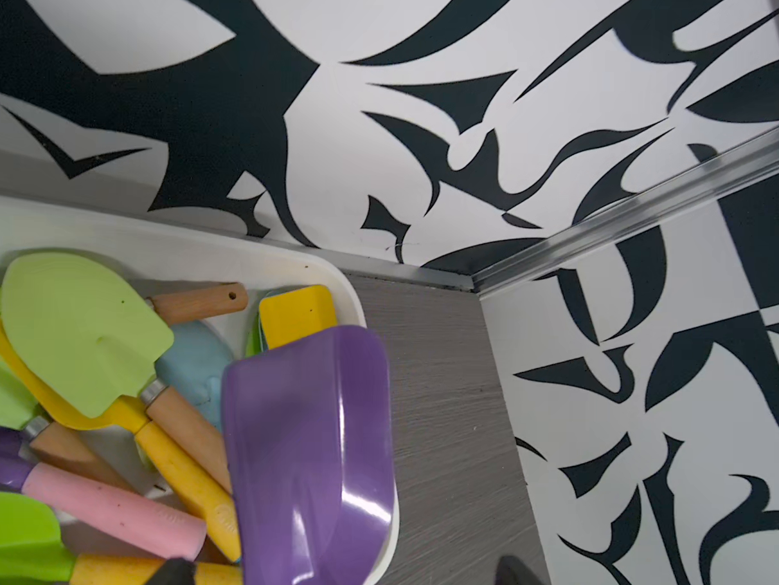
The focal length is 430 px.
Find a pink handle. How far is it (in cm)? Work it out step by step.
Location: (161, 529)
Edges: (27, 477), (201, 546)
Span in pixels = √((201 − 27)² + (546 − 477)²) = 187 px
Real span ≈ 10.0 cm
Distance from the camera = focal length × real span ÷ span in pixels = 430 × 10.0 ÷ 187 = 23.0 cm
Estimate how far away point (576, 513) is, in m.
0.634
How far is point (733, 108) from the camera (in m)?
0.420
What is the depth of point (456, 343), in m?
0.617
